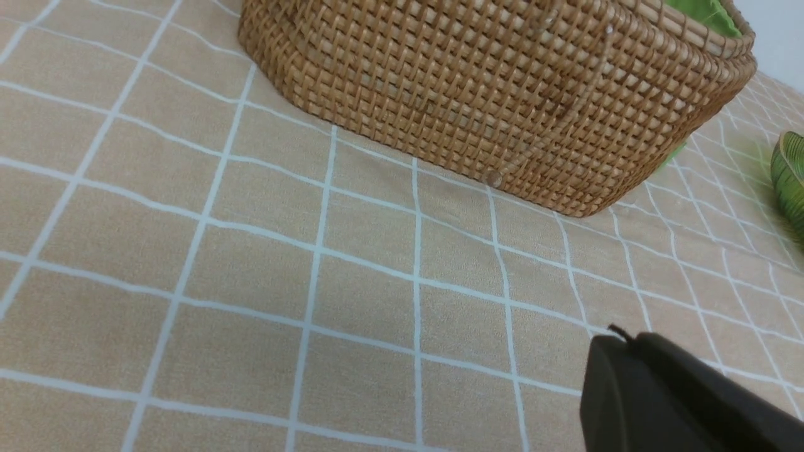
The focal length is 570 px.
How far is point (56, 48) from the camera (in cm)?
25.9
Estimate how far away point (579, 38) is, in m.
0.257
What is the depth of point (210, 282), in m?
0.216
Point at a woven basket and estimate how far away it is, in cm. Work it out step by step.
Location: (545, 95)
Endpoints: (301, 108), (720, 108)
Size in pixels = 720 - 301 = 419 px
True size ~ 21.9 cm
Depth = focal length * true size / size in pixels = 570 * 21.9 / 419 = 29.8 cm
